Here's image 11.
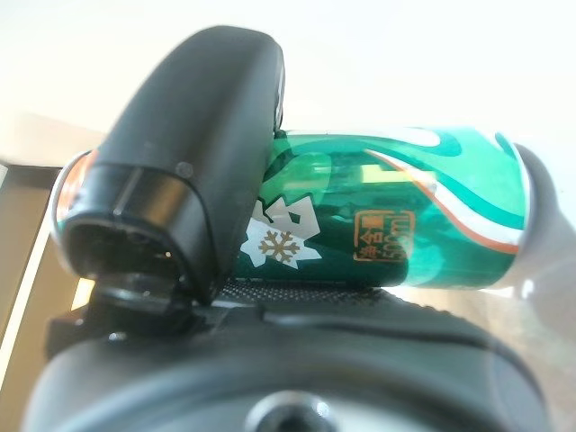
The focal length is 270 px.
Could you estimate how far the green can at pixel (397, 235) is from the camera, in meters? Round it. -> Approx. 0.08 metres.
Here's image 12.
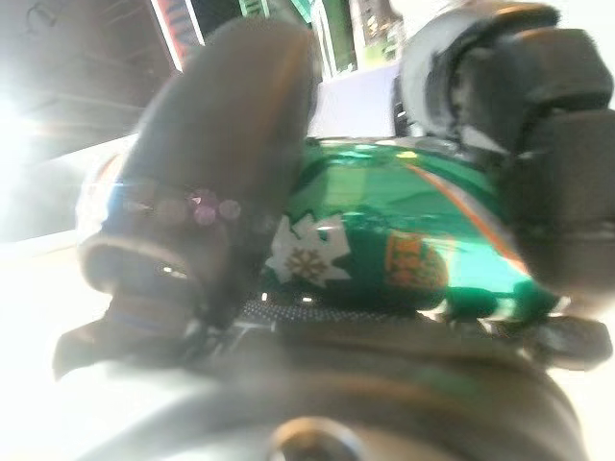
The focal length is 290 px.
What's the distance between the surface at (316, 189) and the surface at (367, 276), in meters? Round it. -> Approx. 0.03 metres.
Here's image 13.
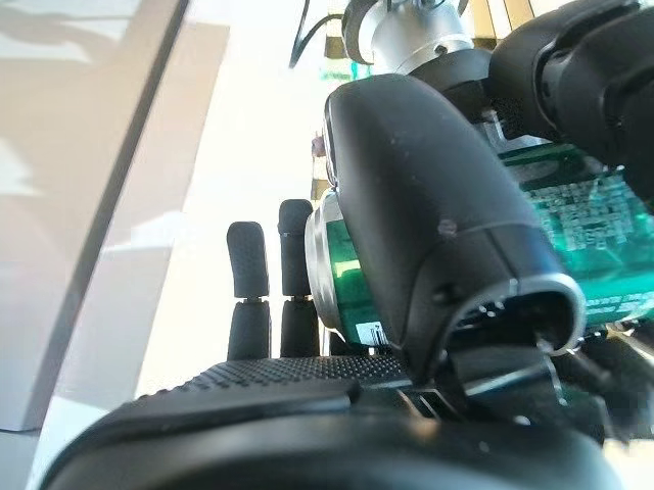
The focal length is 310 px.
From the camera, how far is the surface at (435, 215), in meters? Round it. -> Approx. 0.05 metres.
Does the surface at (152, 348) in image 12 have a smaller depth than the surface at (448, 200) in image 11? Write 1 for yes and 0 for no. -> 1
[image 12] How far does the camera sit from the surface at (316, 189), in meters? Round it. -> Approx. 0.08 metres.
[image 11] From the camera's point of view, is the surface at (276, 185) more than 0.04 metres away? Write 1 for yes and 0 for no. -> 1
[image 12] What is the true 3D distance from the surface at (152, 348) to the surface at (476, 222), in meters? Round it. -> Approx. 0.08 metres.
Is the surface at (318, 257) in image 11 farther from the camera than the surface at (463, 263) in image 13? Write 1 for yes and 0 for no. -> 1
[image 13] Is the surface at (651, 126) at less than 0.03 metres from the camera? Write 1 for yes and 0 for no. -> 0
